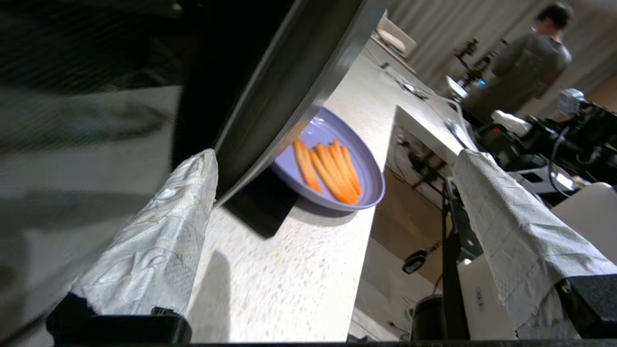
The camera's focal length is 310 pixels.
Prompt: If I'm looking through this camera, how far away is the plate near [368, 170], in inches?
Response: 17.3 in.

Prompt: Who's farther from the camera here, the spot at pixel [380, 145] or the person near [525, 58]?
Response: The person near [525, 58].

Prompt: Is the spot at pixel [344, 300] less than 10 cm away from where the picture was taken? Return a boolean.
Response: False

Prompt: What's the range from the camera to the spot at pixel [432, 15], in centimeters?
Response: 284.8 cm.

